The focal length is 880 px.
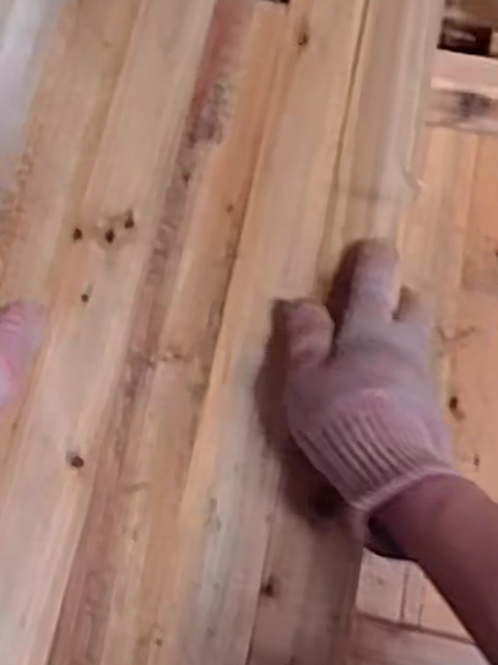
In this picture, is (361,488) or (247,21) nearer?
(361,488)

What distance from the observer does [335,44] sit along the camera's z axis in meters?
0.608

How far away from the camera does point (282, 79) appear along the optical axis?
59.6cm

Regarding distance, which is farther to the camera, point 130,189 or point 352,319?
point 130,189

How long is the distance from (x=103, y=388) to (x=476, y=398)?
249 millimetres

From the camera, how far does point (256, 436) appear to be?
51.6 centimetres

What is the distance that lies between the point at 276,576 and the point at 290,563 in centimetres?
1.0

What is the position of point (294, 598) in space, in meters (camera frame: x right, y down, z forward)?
(0.024, 0.144, 0.485)

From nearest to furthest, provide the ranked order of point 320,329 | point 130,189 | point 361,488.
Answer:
point 361,488, point 320,329, point 130,189

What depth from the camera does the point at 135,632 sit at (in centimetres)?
47.7

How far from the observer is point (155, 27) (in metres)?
0.609

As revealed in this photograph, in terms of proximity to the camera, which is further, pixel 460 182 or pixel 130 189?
pixel 460 182

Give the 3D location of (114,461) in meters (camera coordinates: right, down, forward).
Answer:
(-0.078, 0.075, 0.506)

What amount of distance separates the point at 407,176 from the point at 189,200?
0.143 m

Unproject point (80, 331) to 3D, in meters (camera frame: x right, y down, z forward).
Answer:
(-0.103, 0.000, 0.528)

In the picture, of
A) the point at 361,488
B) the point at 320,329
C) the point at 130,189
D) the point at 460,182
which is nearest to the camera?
the point at 361,488

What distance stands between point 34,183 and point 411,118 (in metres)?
0.254

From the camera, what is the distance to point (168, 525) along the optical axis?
19.58 inches

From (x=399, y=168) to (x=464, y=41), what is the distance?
0.611 ft

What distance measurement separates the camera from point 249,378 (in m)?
0.527

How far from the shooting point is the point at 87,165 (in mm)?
567

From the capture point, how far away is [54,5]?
2.002 ft

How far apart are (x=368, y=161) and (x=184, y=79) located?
5.42 inches
